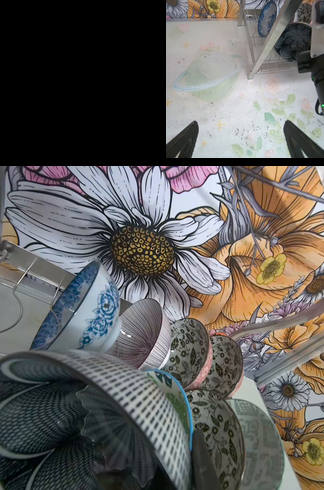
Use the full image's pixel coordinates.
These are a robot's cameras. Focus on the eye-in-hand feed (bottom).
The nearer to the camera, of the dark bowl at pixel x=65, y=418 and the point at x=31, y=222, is the dark bowl at pixel x=65, y=418.
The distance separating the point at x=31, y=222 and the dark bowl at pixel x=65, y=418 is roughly 28 cm.
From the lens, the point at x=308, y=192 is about 27 cm away.
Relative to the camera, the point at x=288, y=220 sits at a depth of 29 cm.
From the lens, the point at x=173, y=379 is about 16 cm away.
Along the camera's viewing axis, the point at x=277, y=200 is 27 cm out.
